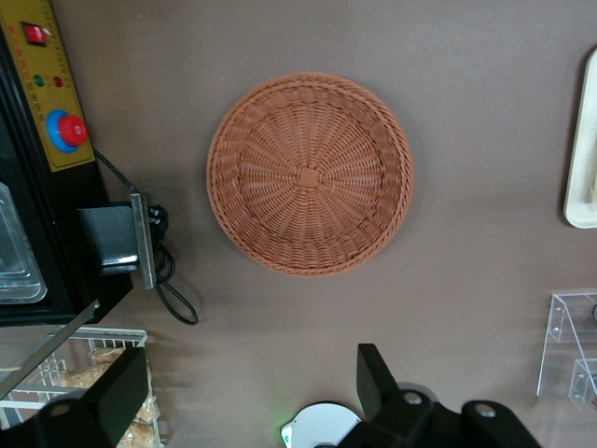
the spot at pixel <442, 158> camera distance	54.2cm
the spot at pixel <428, 189> camera distance	55.9cm
the spot at pixel <116, 329> camera distance	68.9cm
the spot at pixel <447, 88> camera distance	50.8cm
the spot at pixel <29, 295> camera distance	53.7cm
the spot at pixel <519, 193> camera distance	55.3cm
the spot at pixel <471, 195> depth	55.9cm
